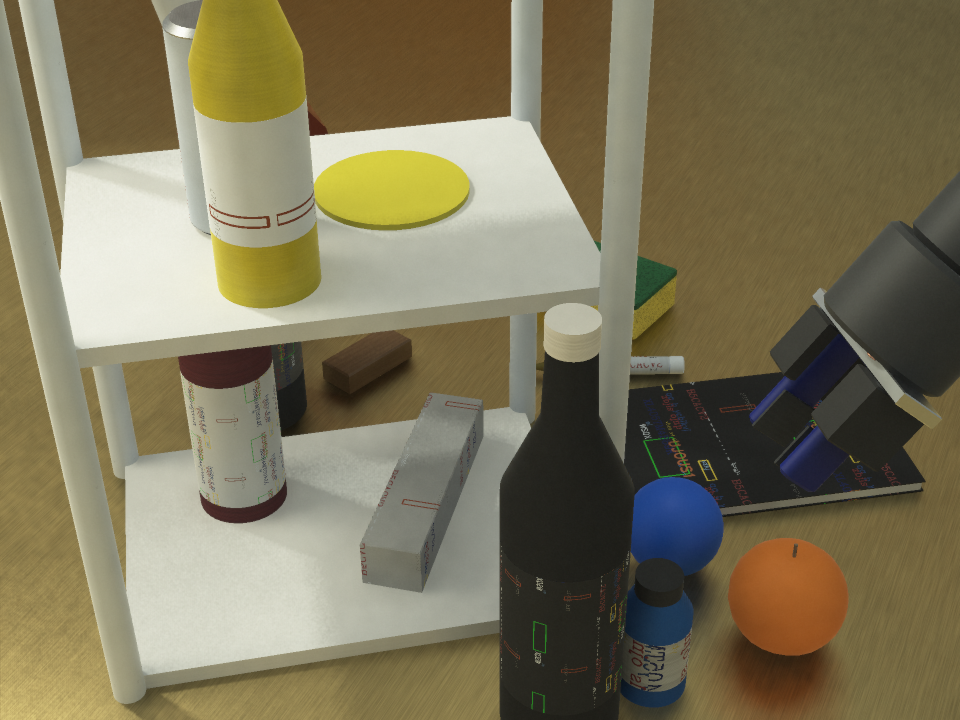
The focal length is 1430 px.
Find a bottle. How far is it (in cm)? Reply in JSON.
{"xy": [565, 542], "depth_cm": 77.9}
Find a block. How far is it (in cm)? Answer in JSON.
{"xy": [366, 360], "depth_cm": 119.7}
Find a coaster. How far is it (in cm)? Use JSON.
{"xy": [391, 190], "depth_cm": 91.2}
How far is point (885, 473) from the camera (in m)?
1.088
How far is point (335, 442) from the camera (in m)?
1.120
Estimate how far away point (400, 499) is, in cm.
100.7
